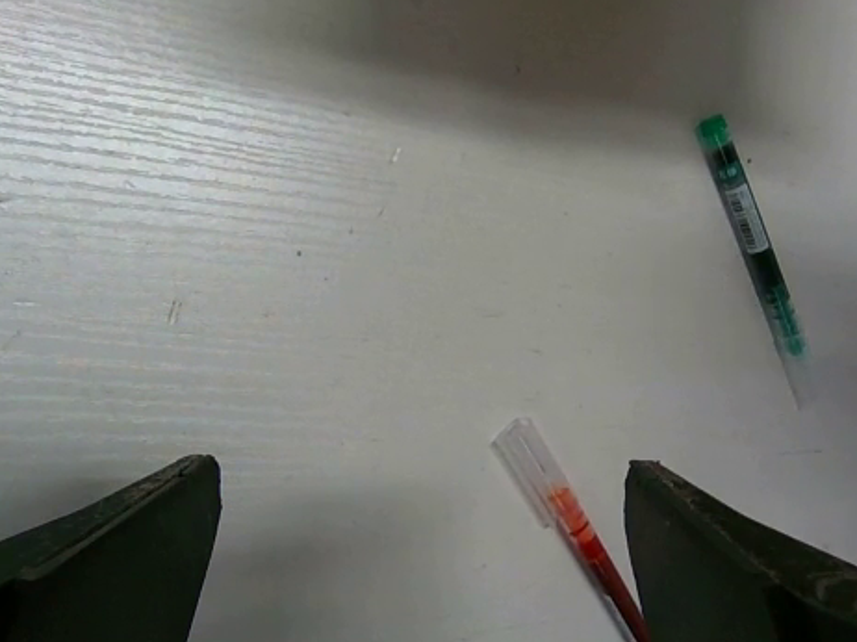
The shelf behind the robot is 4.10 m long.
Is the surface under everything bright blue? No, it's whitish-grey.
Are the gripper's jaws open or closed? Open, spread apart.
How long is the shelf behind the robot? 4.10 m
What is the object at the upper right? It is a green pen with a barcode label.
Lateral shift needed to align the end effector with the red pen at pixel [598, 572]? 0.065 m right
